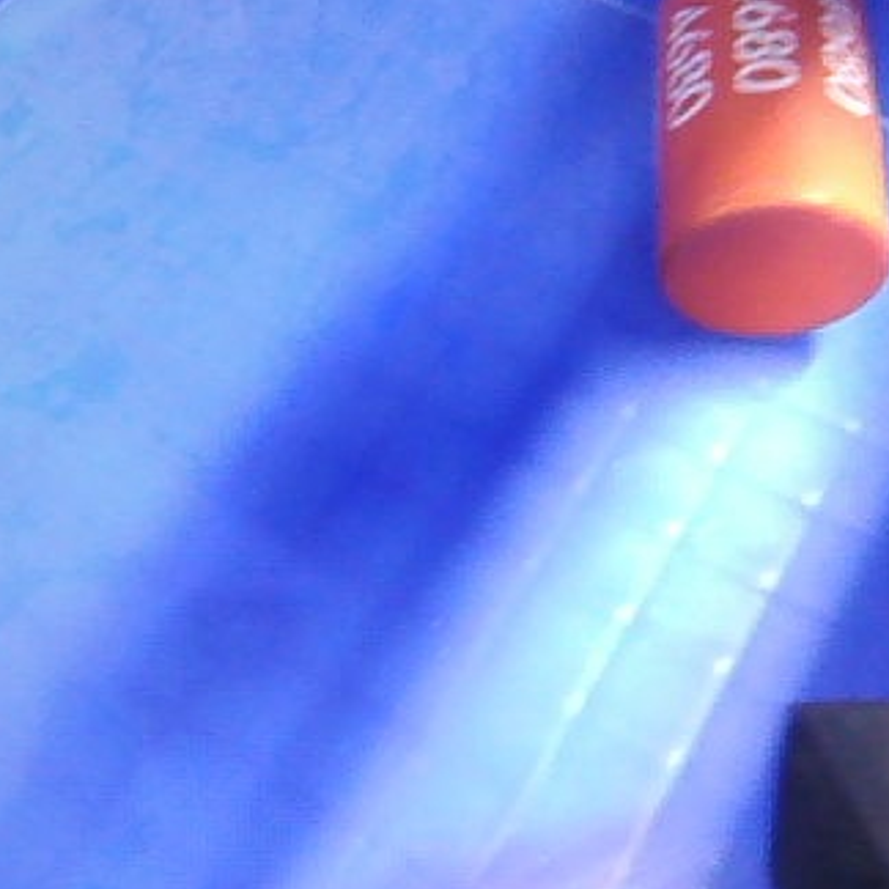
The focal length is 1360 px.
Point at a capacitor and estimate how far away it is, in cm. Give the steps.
Location: (772, 127)
Edge pixels: (659, 134), (882, 134)
Apparent span = 882 - 659 = 223 px
Real span: about 5.2 cm
Distance = focal length * real span / apparent span = 1360 * 5.2 / 223 = 31.7 cm
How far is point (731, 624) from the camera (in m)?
0.28
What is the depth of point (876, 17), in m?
0.31
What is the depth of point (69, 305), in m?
0.32
